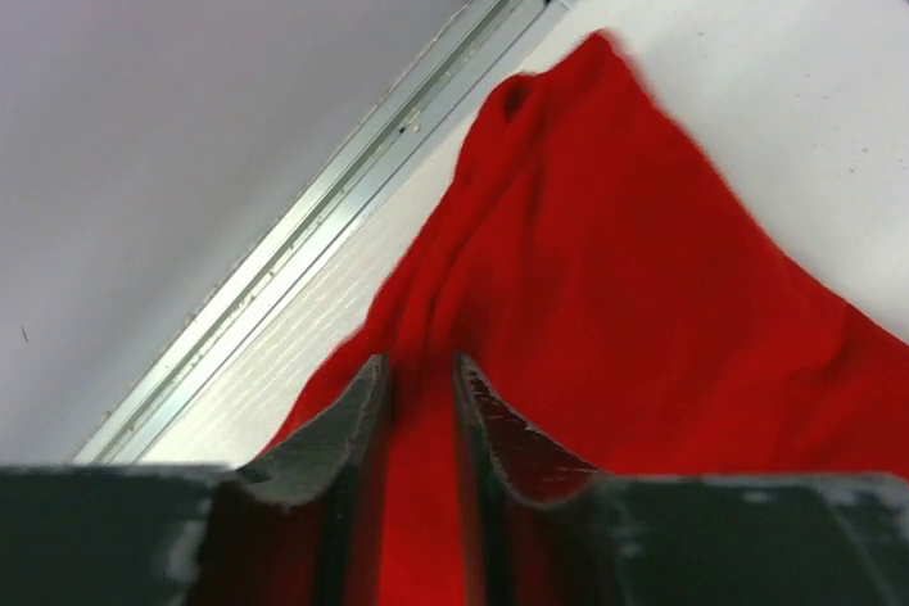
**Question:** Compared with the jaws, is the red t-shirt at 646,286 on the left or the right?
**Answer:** Hmm, right.

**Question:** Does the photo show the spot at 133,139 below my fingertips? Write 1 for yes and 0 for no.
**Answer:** 0.

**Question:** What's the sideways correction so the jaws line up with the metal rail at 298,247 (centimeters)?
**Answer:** Should be 5.6 cm to the left.

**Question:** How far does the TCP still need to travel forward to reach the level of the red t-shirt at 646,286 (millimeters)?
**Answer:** The red t-shirt at 646,286 is 36 mm ahead.

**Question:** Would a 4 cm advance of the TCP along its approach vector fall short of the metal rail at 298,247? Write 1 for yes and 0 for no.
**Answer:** 1

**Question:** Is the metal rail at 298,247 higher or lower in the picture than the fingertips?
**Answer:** In the picture, the metal rail at 298,247 appears higher than the fingertips.

